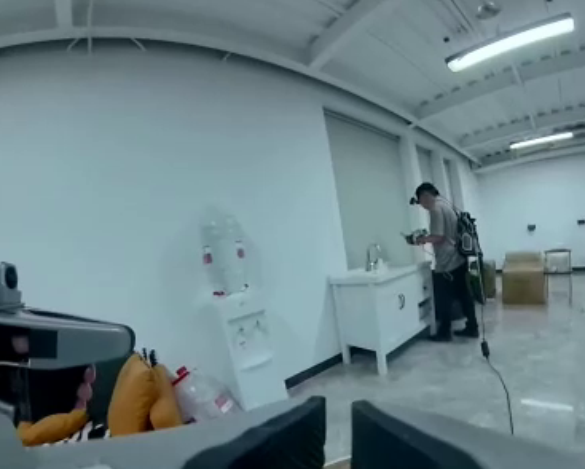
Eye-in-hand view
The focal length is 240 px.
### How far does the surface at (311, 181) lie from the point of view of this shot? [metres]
roughly 2.144 metres

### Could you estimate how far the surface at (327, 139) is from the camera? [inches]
roughly 91.6 inches

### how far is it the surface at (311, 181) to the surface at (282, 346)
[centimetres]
roughly 141.8 centimetres

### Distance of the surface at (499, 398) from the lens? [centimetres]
roughly 93.4 centimetres

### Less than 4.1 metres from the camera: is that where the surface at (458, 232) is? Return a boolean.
true

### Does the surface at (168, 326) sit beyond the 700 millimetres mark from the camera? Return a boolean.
true

